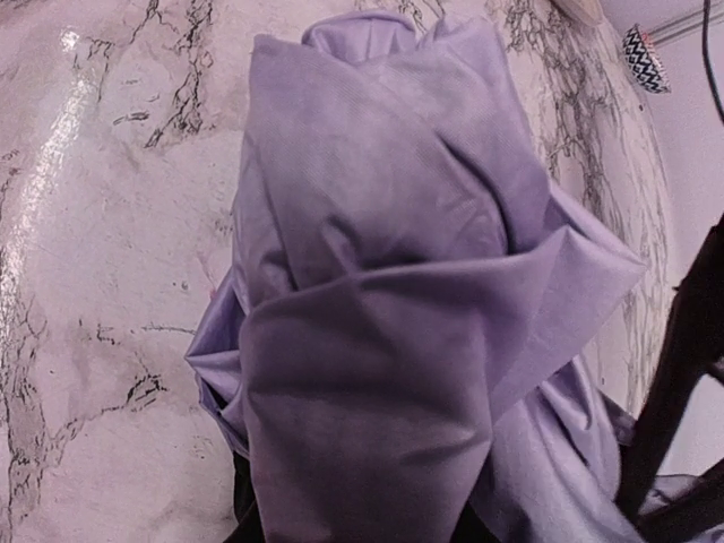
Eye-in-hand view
Is pixel (179, 194) more than 19 centimetres from where the picture was taken?
Options: No | Yes
No
Is pixel (677, 215) more than 80 centimetres from where the picture was taken?
Options: No | Yes
No
Is pixel (213, 216) more than 8.4 centimetres from where the picture was taken?
Options: Yes | No
Yes
Is pixel (666, 424) more than 3 centimetres from where the picture was taken?
Options: No | Yes
Yes
Is pixel (291, 396) more than 3 centimetres from where the picture was taken?
Options: Yes | No
Yes
Is pixel (602, 43) more than 70 centimetres from where the picture was taken?
Options: No | Yes
No
Pixel (283, 501) is how far from the camera?
Options: 18.1 centimetres | 5.9 centimetres | 10.3 centimetres
5.9 centimetres
